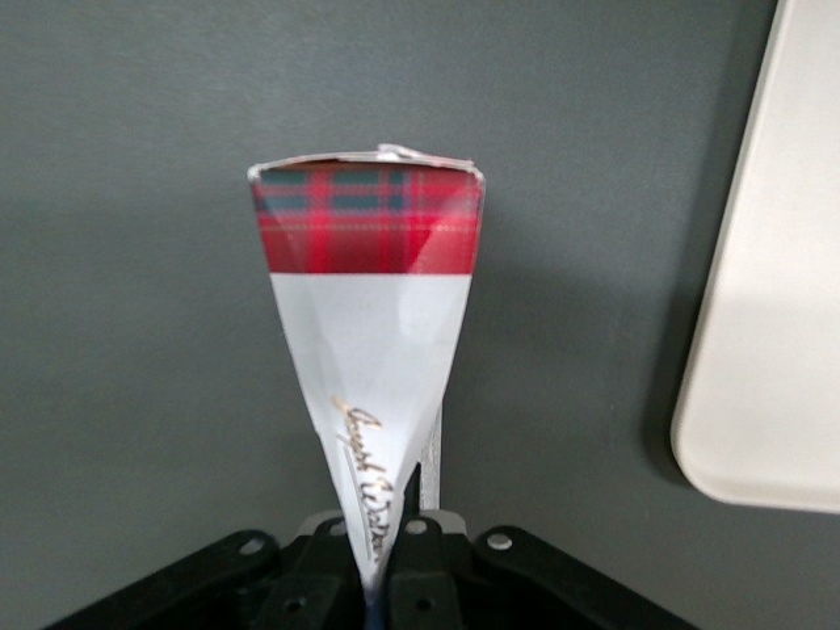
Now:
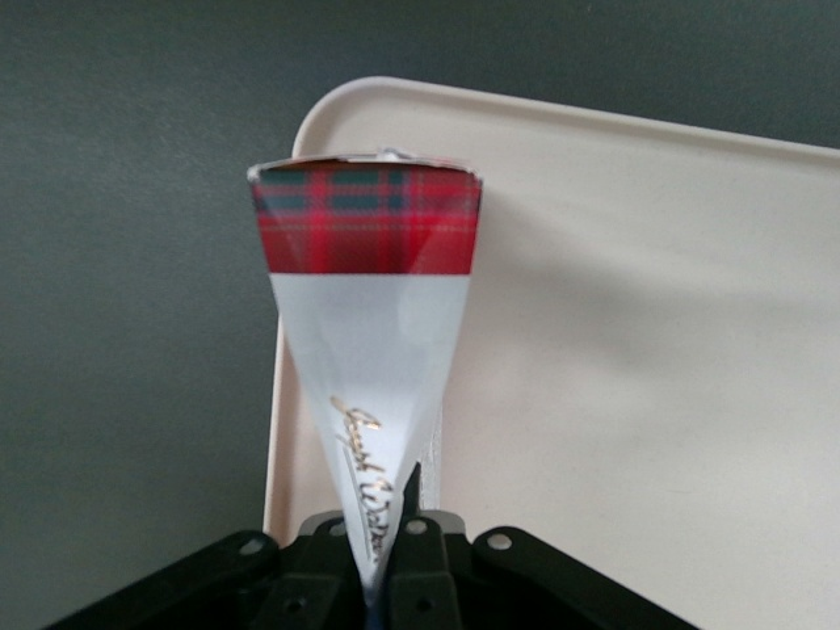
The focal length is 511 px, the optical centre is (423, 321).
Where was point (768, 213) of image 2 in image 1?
out of view
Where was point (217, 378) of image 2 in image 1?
[653, 181]
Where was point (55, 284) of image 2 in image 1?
[500, 68]
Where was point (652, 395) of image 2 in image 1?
out of view
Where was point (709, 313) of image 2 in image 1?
out of view
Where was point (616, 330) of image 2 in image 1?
out of view
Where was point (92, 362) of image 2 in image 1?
[525, 162]
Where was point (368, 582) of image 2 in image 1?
moved
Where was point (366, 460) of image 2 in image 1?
moved
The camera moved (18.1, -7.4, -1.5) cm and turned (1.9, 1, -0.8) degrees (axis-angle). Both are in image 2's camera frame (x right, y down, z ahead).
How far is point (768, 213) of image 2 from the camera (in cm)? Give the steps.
Match in image 1: out of view, so can't triangulate
Estimated depth ≈ 21.9 cm
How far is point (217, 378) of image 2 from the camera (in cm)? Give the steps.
Match in image 1: (653, 181)
Lens distortion: small
With the camera's turn undone = (653, 181) rotated by (-1.9, -1, 0.8) degrees = (642, 203)
Shift in x = 642 - 217 = 425 px
Pixels from centre = 642 - 423 = 219 px
Depth = (focal length × move right - pixels from centre × move ahead) / shift = (511 × 18.1 - 219 × (-1.5)) / 425 = (9249.1 - (-328.5)) / 425 = 9577.6 / 425 = 22.5 cm
